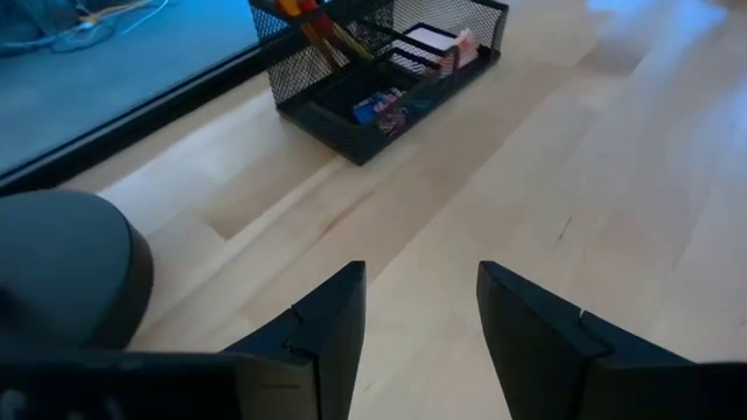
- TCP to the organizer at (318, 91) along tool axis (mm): 251
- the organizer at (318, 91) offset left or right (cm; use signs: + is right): -6
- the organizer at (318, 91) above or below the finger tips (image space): above
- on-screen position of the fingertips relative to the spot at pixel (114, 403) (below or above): above
